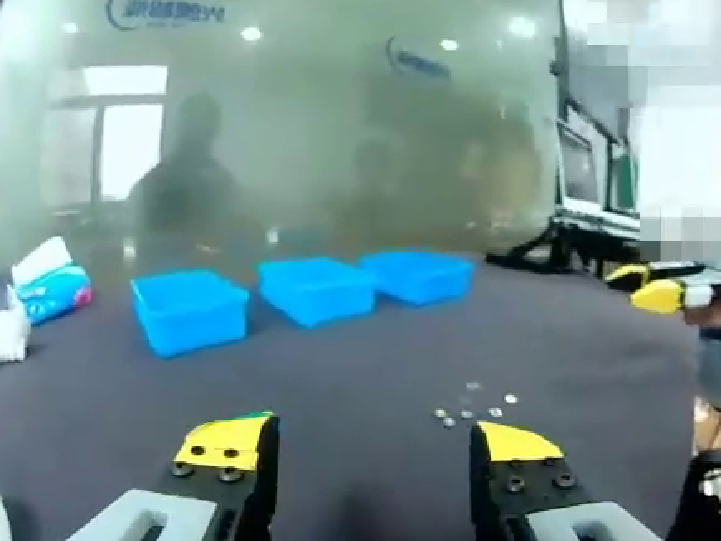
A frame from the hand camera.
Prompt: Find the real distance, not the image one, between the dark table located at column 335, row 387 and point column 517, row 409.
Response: The 3D distance between the dark table located at column 335, row 387 and point column 517, row 409 comes to 15.5 centimeters.

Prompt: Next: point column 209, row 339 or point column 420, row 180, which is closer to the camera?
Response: Of point column 209, row 339 and point column 420, row 180, the one in front from the camera's view is point column 209, row 339.

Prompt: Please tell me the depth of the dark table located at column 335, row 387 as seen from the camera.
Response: From the viewpoint of this photo, the dark table located at column 335, row 387 is 29.2 centimeters away.

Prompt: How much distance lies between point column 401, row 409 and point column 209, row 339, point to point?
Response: The vector from point column 401, row 409 to point column 209, row 339 has a length of 22.0 centimeters.

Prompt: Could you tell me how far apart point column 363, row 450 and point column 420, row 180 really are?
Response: A string stretched from point column 363, row 450 to point column 420, row 180 would measure 76.5 centimeters.

